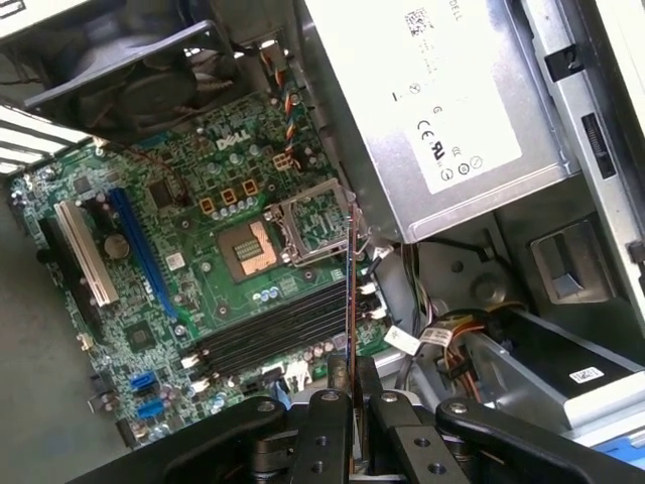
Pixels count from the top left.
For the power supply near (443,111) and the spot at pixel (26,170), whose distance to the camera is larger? The spot at pixel (26,170)
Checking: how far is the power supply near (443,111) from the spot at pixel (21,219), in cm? 33.2 cm
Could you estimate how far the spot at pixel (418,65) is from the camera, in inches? 6.6 in
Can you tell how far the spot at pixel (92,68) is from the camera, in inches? 6.7 in
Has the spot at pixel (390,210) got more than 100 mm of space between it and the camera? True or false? True
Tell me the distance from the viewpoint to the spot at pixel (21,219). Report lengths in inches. 12.5 in
